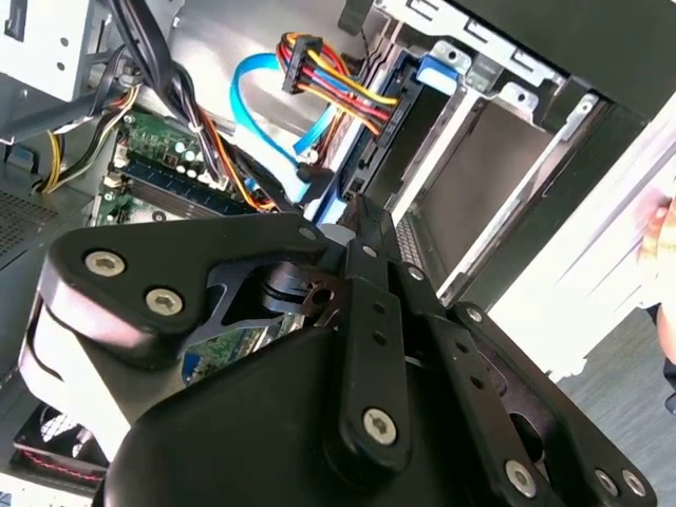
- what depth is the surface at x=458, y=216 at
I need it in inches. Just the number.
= 11.3
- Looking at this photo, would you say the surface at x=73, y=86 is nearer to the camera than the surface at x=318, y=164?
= yes
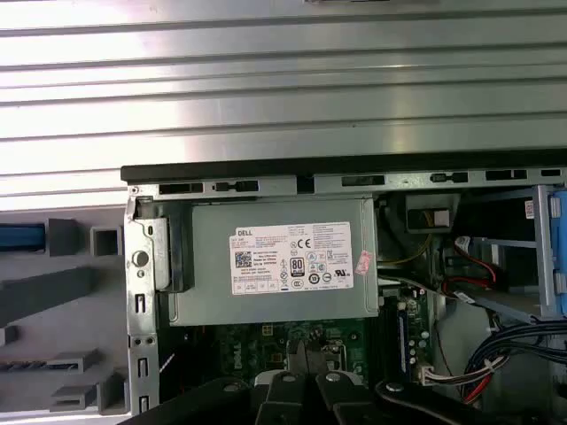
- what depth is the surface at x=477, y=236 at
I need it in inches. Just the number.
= 11.8
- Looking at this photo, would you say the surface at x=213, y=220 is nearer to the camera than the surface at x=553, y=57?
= yes
